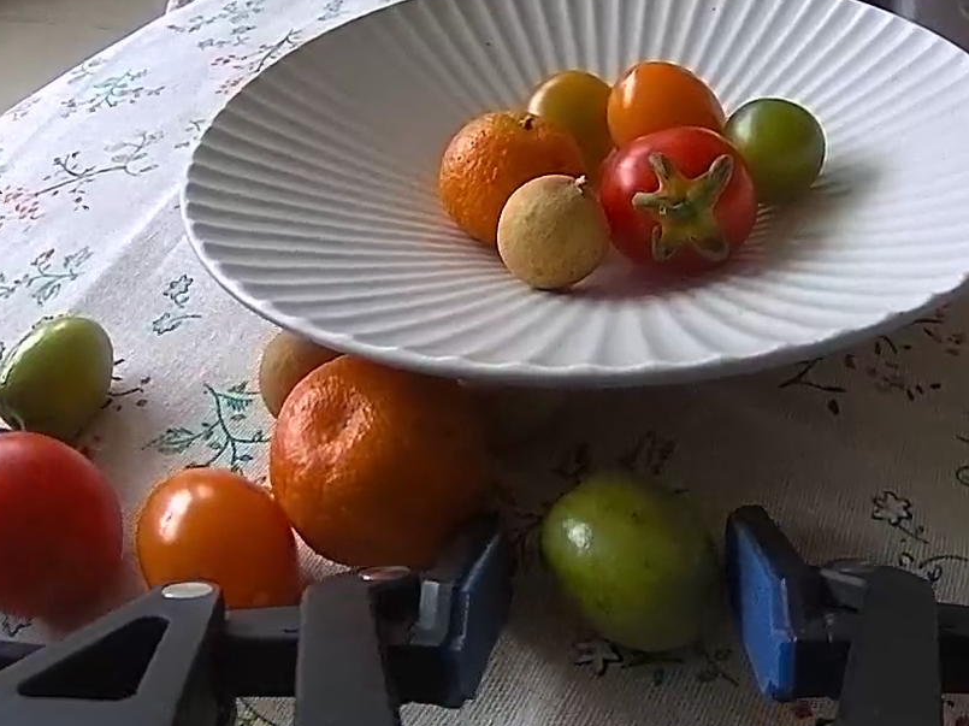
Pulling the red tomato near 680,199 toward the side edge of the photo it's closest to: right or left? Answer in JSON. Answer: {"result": "right"}
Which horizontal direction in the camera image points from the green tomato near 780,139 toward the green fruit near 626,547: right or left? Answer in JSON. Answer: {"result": "left"}
